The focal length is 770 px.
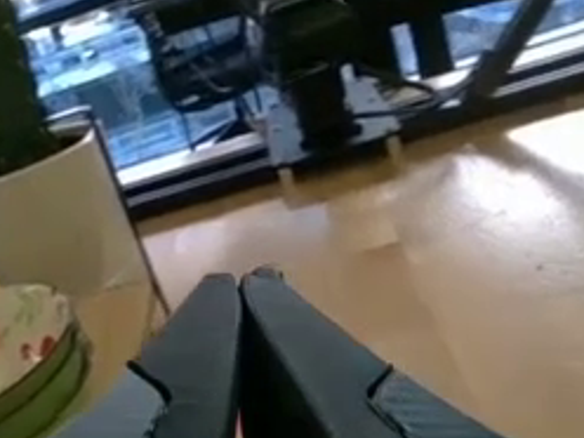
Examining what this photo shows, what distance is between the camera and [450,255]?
55.9 cm

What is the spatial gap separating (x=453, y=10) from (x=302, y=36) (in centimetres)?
49.5

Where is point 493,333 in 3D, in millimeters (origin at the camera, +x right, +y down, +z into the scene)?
(113, 65, 470)

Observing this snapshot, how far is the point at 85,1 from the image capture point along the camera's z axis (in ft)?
10.436

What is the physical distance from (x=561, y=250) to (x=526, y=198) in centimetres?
8.3

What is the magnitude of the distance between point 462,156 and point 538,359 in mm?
293

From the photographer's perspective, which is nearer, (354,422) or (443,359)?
(354,422)

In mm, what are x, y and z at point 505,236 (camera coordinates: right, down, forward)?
(145, 11, 564)

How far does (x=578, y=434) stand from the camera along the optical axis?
0.385 m

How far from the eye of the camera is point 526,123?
735 mm

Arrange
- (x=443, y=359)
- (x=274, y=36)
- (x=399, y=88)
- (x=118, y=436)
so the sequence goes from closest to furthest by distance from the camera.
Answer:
(x=118, y=436)
(x=443, y=359)
(x=274, y=36)
(x=399, y=88)

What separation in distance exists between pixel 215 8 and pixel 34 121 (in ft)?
2.287

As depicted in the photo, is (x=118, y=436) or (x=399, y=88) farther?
(x=399, y=88)

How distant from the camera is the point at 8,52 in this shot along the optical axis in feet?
1.818

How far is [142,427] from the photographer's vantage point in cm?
6.2

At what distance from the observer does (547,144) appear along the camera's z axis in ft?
2.233

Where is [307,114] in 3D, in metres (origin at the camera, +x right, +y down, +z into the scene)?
(0.012, -0.105, 0.768)

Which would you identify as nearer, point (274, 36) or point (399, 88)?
point (274, 36)

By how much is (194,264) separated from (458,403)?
291 mm

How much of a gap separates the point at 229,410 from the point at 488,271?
48.0cm

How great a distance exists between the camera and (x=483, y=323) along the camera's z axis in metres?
0.479

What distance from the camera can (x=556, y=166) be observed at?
63.9 cm

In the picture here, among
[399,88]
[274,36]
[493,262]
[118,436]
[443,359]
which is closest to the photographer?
[118,436]
